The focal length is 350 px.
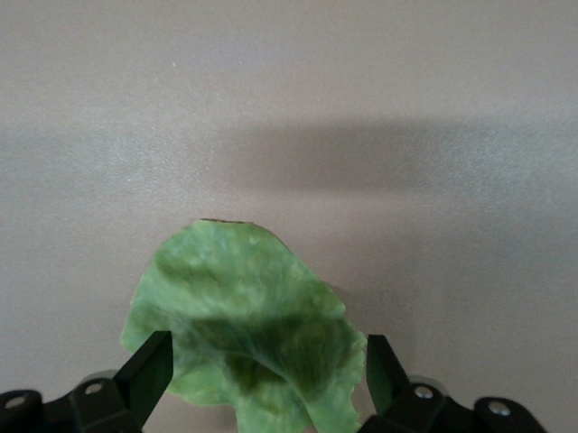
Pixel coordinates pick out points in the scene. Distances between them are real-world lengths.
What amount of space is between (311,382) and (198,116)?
0.426 feet

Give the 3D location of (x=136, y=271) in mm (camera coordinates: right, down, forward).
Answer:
(-76, 25, 170)

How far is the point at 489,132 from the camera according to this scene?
16.1cm

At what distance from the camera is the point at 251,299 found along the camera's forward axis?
158 mm

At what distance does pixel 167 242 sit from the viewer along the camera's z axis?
16.5 centimetres

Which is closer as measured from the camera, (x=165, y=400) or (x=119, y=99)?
(x=119, y=99)

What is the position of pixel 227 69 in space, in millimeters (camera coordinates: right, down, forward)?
(-29, -67, 155)

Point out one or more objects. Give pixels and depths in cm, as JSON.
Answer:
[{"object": "lettuce", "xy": [246, 329], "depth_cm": 15.7}]

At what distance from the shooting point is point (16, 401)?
9.7 centimetres

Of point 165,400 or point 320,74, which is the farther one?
point 165,400

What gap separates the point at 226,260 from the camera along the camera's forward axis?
0.159 meters

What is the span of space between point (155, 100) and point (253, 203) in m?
0.064

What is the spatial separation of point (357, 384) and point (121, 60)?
0.628ft

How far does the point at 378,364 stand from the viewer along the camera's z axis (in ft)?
0.423

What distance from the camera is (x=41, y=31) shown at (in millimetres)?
151

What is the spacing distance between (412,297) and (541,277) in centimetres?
6.5

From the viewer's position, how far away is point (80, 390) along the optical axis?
105mm
